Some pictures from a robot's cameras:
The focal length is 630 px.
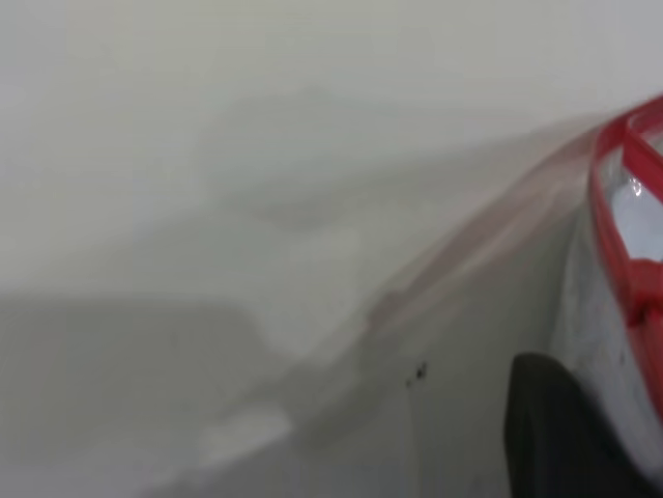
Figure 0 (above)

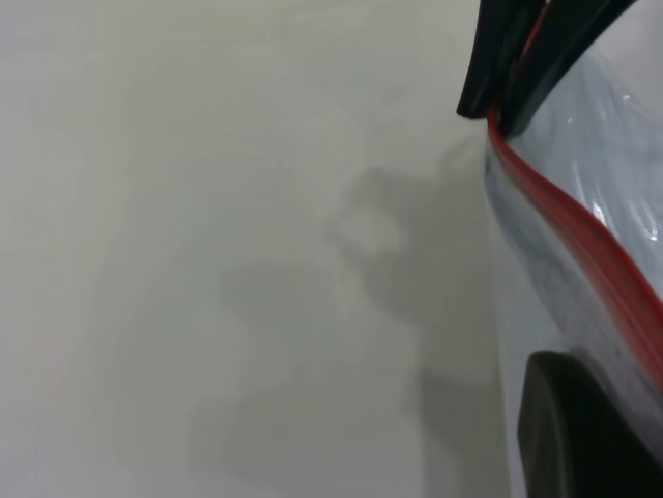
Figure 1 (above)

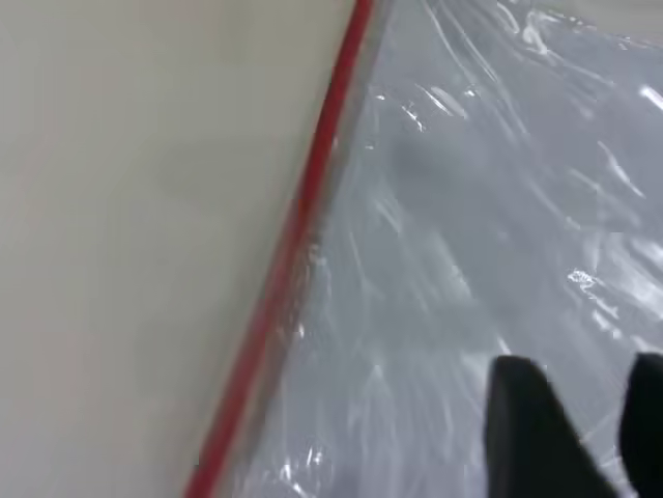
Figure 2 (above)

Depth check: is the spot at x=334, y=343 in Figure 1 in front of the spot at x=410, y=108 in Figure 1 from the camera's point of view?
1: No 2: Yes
2
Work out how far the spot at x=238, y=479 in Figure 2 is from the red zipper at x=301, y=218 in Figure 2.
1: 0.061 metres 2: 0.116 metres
2
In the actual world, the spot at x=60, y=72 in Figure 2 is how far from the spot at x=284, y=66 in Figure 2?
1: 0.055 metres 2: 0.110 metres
2
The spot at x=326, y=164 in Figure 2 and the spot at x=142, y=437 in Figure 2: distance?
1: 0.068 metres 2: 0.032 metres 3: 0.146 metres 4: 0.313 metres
3
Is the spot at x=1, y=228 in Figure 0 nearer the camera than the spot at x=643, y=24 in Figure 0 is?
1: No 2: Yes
2
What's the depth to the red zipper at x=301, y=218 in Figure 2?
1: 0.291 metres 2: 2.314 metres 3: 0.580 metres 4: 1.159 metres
1
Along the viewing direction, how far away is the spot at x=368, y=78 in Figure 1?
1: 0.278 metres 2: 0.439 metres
2
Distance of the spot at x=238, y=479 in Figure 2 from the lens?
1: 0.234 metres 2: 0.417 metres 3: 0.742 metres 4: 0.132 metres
1
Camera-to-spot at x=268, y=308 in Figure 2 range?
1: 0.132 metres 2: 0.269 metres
2
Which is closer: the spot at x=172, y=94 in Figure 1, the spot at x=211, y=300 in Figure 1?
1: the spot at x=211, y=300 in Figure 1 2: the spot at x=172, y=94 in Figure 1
1
